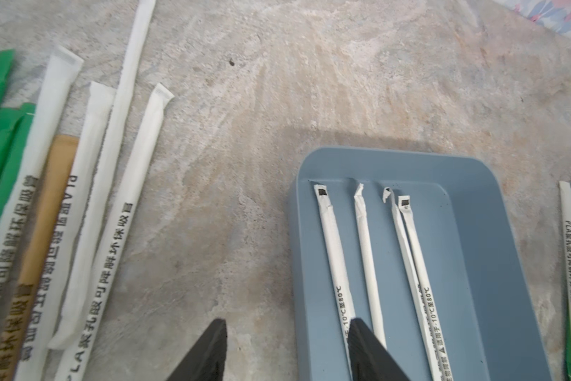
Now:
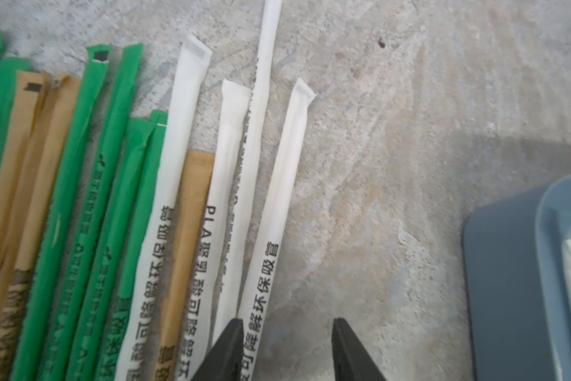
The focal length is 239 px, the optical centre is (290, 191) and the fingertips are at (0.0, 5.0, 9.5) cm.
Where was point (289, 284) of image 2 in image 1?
[145, 236]
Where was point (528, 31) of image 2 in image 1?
[343, 61]
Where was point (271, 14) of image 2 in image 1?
[136, 35]
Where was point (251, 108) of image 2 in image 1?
[114, 103]
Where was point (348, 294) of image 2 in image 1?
[196, 241]
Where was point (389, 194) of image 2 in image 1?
[233, 169]
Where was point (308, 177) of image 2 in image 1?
[165, 156]
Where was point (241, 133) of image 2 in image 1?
[105, 122]
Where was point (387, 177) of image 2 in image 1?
[231, 157]
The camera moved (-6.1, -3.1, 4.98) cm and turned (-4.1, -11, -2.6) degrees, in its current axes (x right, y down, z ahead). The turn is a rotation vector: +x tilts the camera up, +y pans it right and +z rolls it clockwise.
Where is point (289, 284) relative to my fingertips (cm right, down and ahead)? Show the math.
Same point in image 1: (145, 236)
Lens distortion: small
Corrected for the turn = (145, 236) rotated by (4.1, 11, 2.6) degrees = (202, 210)
Parallax in x = 202 - 289 = -87 px
Pixels from centre = 202 - 290 = -88 px
Depth = (focal length * move right - pixels from centre * move ahead) / parallax = (239 * (-6.1) - (-88) * 4.98) / (-87) = (-1457.9 - (-438.24)) / (-87) = -1019.66 / (-87) = 11.7 cm
Right of the camera ~ 0.0 cm
Down from the camera ~ 4.3 cm
Offset = (right, down, depth) - fingertips = (0.0, 4.3, 11.7) - (0.0, 5.0, 9.5) = (0.0, -0.7, 2.2) cm
Is that point where the fingertips would close? no
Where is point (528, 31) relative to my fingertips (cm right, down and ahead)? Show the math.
Same point in image 1: (343, 61)
Lens distortion: small
Corrected for the turn = (343, 61) rotated by (4.1, 11, 2.6) degrees = (405, 32)
Parallax in x = 405 - 528 = -123 px
Pixels from centre = 405 - 290 = 115 px
Depth = (focal length * move right - pixels from centre * move ahead) / parallax = (239 * (-6.1) - 115 * 4.98) / (-123) = (-1457.9 - 572.7) / (-123) = -2030.6 / (-123) = 16.5 cm
Right of the camera ~ 16.5 cm
Down from the camera ~ -10.3 cm
Offset = (right, down, depth) - fingertips = (16.5, -10.3, 16.5) - (0.0, 5.0, 9.5) = (16.5, -15.3, 7.0) cm
Is that point where the fingertips would close? no
